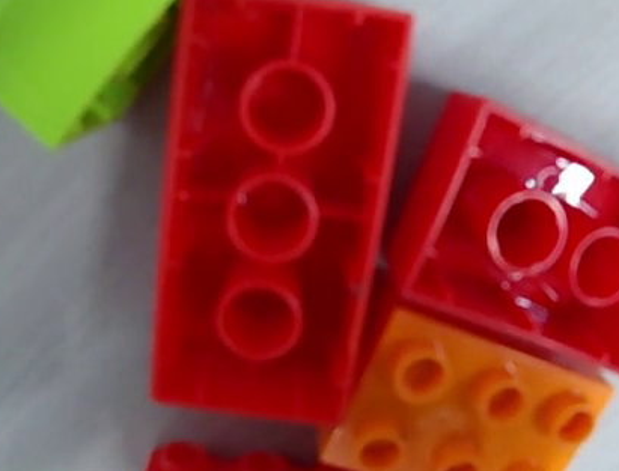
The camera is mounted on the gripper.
Input: Depth estimate for the long red brick at [280, 200], please. In inches, please. Just the number.
Output: 3.7
Input: Point [175, 330] from the orange brick at [466, 410], distance in inches? Just the number.
Output: 2.0
Input: Work out how far point [175, 330] is from the camera's viewpoint. In inches, please. Just the number.
Output: 3.8
Input: How far back from the lens is the orange brick at [466, 410] in inches? Just the number.
Output: 4.0
Input: depth of the short red brick at [545, 227]
In inches, please. Just the number.
Output: 3.7
Input: How far are the short red brick at [545, 227] and the long red brick at [280, 200] from each other in inches? Just the number.
Output: 1.6
Input: Distance of point [339, 425] relative to point [307, 294] in inches? Just the number.
Output: 0.9
Input: Compare the depth of point [339, 425] and point [139, 373]; which is closer to the camera?
Output: point [339, 425]
